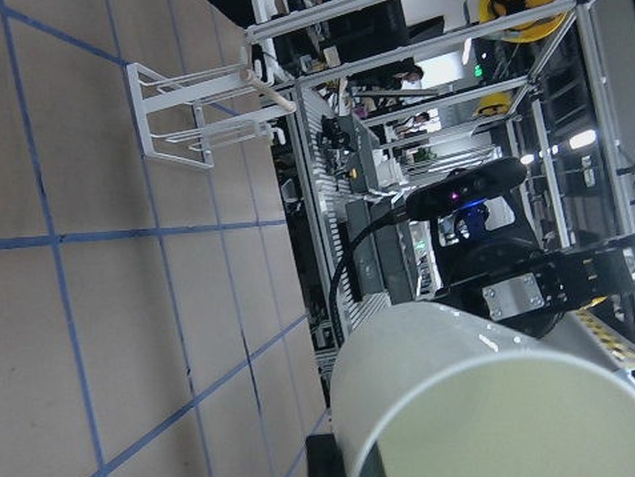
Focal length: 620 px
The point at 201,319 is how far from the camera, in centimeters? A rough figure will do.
107 cm
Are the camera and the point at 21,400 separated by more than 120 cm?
nope
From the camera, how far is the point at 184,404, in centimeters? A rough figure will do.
93 cm
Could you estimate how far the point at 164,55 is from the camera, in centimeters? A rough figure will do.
113 cm
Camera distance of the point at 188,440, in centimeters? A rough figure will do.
92 cm
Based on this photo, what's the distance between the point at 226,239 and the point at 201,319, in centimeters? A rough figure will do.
27 cm
